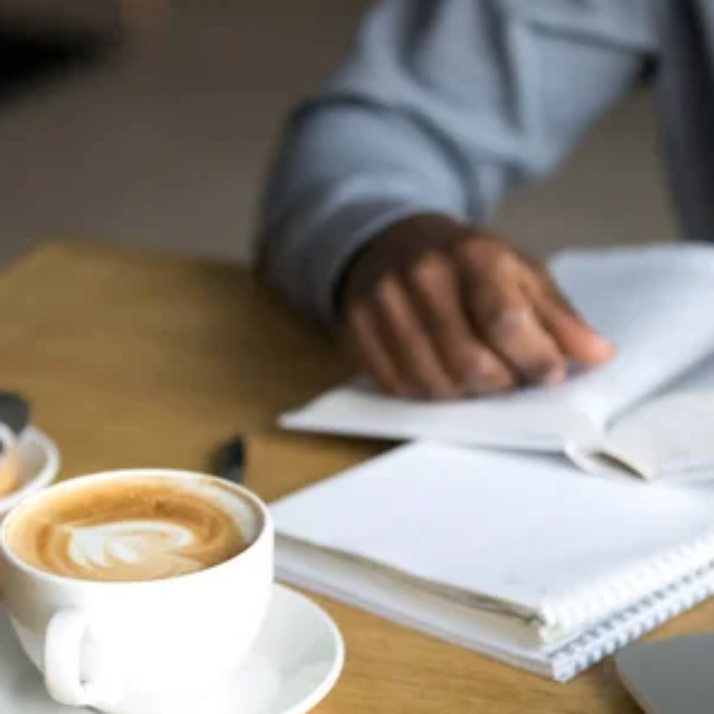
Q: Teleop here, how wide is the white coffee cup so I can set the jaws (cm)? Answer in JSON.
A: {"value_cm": 9.8}
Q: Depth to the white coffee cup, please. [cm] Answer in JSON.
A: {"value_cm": 105.8}
